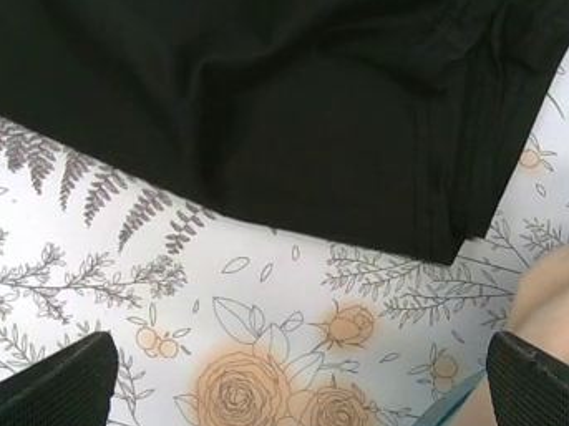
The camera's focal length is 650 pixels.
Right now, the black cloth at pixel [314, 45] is 16.9 cm from the gripper tips.
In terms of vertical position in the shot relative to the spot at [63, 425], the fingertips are further up.
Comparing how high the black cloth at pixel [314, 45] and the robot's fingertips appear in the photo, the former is higher.
